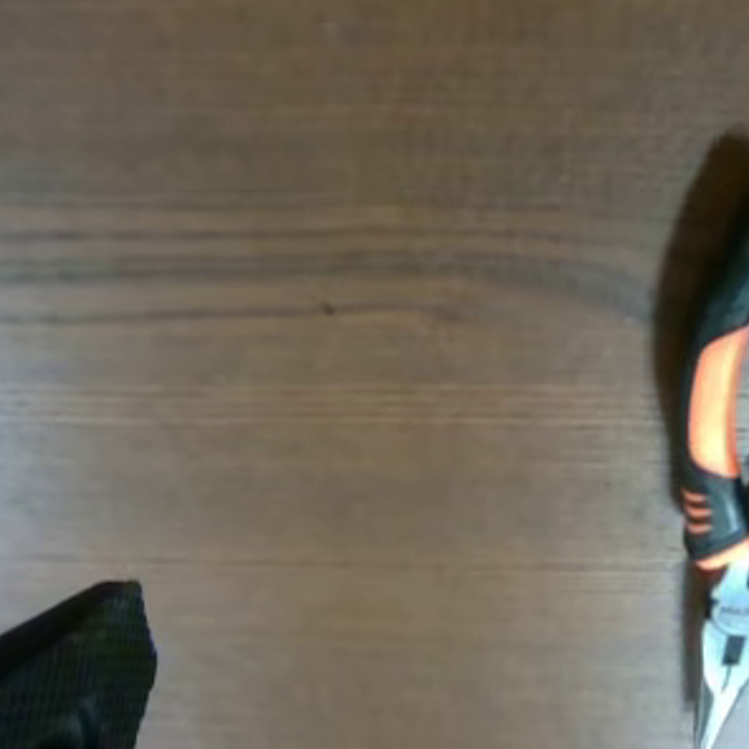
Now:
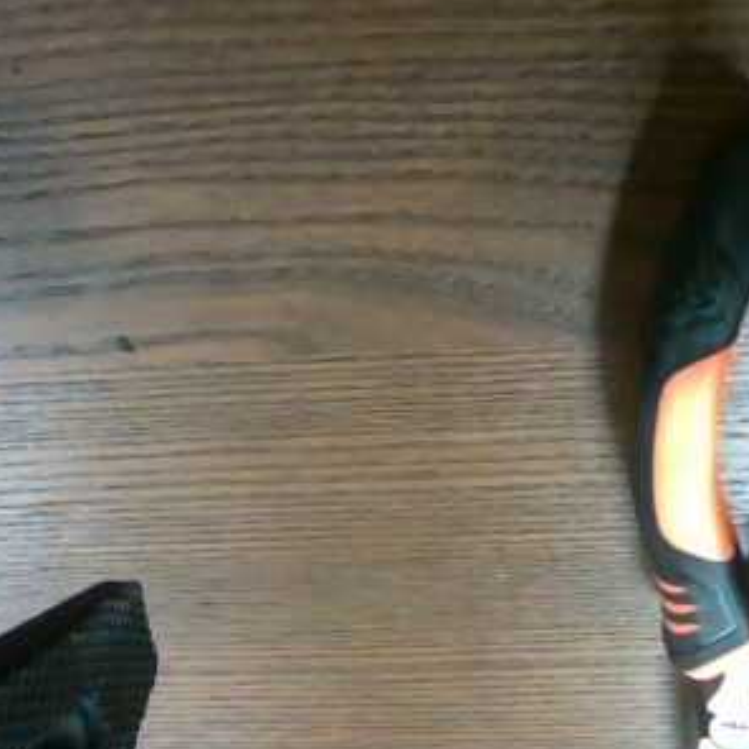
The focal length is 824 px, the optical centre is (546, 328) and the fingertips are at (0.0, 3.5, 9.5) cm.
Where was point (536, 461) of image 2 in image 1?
[603, 409]
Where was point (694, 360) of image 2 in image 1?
[720, 337]
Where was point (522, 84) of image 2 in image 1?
[620, 154]
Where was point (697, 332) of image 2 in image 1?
[725, 318]
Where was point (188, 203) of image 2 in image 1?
[387, 218]
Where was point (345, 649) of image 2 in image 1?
[444, 550]
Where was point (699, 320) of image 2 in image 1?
[728, 309]
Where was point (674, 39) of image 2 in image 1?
[719, 131]
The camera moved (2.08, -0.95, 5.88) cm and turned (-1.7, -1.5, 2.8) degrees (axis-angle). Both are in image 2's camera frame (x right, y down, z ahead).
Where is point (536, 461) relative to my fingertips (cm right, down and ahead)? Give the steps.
In image 1: (603, 409)
Lens distortion: small
With the camera's turn undone = (603, 409) rotated by (1.7, 1.5, -2.8) degrees = (628, 381)
Parallax in x = 628 - 536 = 92 px
Pixels from centre = 628 - 546 = 82 px
Depth = (focal length * move right - pixels from centre * move ahead) / parallax = (824 * 2.08 - 82 * 5.88) / 92 = (1713.92 - 482.16) / 92 = 1231.76 / 92 = 13.4 cm
Right of the camera = (x - centre x) * depth / focal length = (536 - 546) * 13.4 / 824 = -0.2 cm
Down from the camera = (y - centre y) * depth / focal length = (461 - 328) * 13.4 / 824 = 2.2 cm
Offset = (right, down, depth) - fingertips = (-0.2, 2.2, 13.4) - (0.0, 3.5, 9.5) = (-0.2, -1.3, 3.9) cm
Would closing now pinch that exact spot? no
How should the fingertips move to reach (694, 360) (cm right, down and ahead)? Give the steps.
In image 1: (720, 337)
Lens distortion: small
With the camera's turn undone = (720, 337) rotated by (1.7, 1.5, -2.8) degrees = (742, 303)
Parallax in y = 303 - 360 = -57 px
Pixels from centre = 303 - 328 = -25 px
Depth = (focal length * move down - pixels from centre * move ahead) / parallax = (824 * (-0.95) - (-25) * 5.88) / (-57) = (-782.8 - (-147)) / (-57) = -635.8 / (-57) = 11.2 cm
Right of the camera = (x - centre x) * depth / focal length = (694 - 546) * 11.2 / 824 = 2.0 cm
Down from the camera = (y - centre y) * depth / focal length = (360 - 328) * 11.2 / 824 = 0.4 cm
Offset = (right, down, depth) - fingertips = (2.0, 0.4, 11.2) - (0.0, 3.5, 9.5) = (2.0, -3.1, 1.7) cm
Would closing now pinch that exact spot? no
